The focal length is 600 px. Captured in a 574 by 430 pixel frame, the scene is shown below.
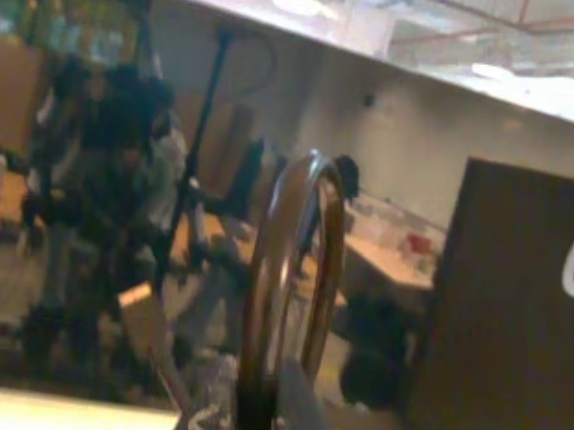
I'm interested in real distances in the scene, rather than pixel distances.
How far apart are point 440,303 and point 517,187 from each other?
16.6 centimetres

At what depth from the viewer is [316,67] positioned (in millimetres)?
641

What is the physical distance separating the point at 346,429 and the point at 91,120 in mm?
469

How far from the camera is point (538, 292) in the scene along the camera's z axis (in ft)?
2.458

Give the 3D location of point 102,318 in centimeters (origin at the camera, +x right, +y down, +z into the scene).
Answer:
(-20.1, 11.2, 65.3)

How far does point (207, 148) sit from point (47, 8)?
0.696ft

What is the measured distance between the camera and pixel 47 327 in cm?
64.3

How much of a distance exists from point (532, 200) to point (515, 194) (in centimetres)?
2.3

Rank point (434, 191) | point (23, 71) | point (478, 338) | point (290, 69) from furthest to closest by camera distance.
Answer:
point (478, 338), point (434, 191), point (290, 69), point (23, 71)

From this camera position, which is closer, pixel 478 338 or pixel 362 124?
pixel 362 124

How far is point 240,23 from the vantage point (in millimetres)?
613

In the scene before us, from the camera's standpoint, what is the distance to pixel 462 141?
69.3 cm

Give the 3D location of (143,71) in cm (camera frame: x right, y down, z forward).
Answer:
(-14.8, -14.8, 60.3)

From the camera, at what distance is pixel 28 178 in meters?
0.603

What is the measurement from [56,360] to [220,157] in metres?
0.284

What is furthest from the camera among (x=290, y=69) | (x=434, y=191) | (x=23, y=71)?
(x=434, y=191)

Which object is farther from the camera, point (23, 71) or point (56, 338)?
point (56, 338)

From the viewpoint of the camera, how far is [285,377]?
0.277 feet

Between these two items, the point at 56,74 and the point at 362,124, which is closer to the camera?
the point at 56,74

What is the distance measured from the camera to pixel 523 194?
719 mm

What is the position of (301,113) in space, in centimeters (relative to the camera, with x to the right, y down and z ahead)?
(1.6, -11.1, 64.8)

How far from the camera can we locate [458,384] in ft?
2.499

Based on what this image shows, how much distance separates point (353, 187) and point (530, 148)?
22.0 cm
